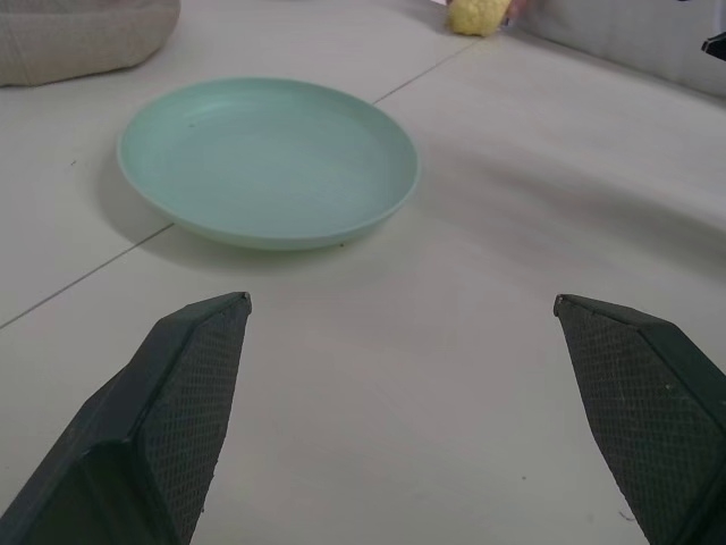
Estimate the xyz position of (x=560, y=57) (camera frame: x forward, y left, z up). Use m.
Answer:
(0.583, -0.258, 0.285)

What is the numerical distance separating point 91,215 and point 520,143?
33.1 centimetres

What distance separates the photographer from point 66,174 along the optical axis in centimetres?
27.1

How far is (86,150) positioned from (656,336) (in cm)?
33.0

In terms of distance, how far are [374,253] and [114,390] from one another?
0.207 m

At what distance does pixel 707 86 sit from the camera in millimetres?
551

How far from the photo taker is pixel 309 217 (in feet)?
0.887

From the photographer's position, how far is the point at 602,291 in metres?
0.275

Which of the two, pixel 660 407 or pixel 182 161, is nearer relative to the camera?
pixel 660 407

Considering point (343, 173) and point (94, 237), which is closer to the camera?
point (94, 237)

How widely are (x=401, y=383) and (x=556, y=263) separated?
144 mm

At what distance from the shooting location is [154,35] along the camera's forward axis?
0.384 m

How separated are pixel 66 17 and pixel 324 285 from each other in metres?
0.302

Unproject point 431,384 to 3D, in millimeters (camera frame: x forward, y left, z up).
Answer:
(207, -31, -51)

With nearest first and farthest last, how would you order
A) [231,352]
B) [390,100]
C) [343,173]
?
[231,352], [343,173], [390,100]

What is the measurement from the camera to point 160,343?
7.2cm

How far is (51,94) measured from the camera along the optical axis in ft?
1.099

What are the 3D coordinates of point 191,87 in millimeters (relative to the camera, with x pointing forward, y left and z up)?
(331, 128, 139)

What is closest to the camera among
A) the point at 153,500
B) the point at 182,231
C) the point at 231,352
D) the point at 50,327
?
the point at 153,500

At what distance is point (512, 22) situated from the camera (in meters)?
0.638

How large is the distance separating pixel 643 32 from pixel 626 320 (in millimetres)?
649

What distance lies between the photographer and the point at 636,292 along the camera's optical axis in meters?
0.279

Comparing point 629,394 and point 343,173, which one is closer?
point 629,394
